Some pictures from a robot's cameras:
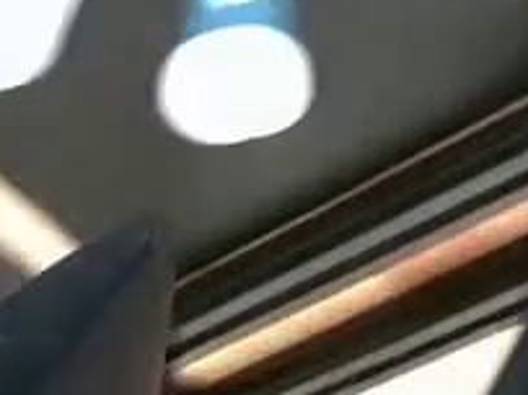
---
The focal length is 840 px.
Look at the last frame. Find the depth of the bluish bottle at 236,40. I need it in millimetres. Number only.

174

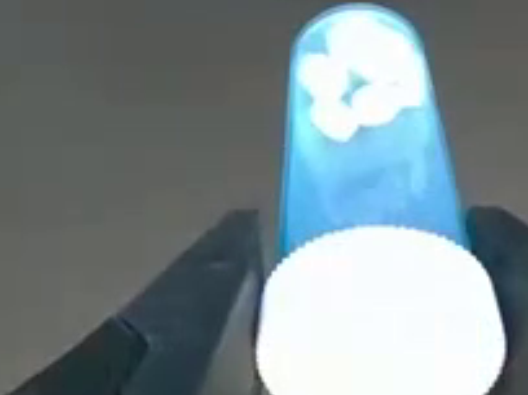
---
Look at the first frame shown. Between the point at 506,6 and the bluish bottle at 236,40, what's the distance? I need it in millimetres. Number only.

96

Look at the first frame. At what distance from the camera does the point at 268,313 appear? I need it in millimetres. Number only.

299

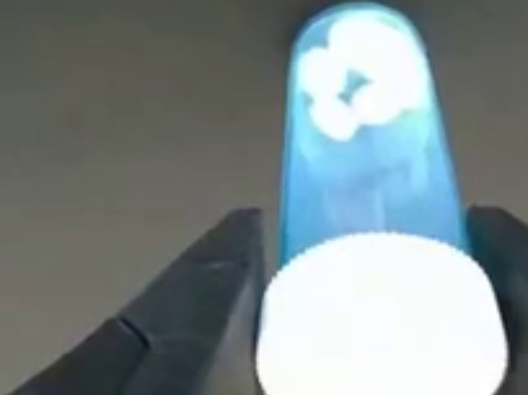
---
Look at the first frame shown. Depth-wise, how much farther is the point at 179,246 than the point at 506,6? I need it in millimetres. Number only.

68

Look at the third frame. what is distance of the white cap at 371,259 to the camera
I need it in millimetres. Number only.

86

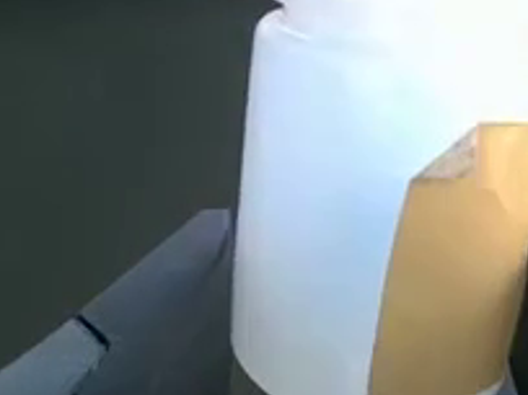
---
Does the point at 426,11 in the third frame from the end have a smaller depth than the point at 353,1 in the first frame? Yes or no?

Yes

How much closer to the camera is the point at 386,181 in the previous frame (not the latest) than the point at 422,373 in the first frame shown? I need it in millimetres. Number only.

234

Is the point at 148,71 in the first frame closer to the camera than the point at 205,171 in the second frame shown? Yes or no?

No

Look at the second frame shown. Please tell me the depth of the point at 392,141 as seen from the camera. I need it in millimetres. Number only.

103

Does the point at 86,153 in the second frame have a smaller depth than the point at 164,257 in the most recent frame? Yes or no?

No

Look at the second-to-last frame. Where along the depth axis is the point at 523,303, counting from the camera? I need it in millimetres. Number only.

84

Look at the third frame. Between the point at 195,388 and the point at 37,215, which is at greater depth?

point at 37,215

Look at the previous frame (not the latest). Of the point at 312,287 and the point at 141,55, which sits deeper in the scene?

point at 141,55

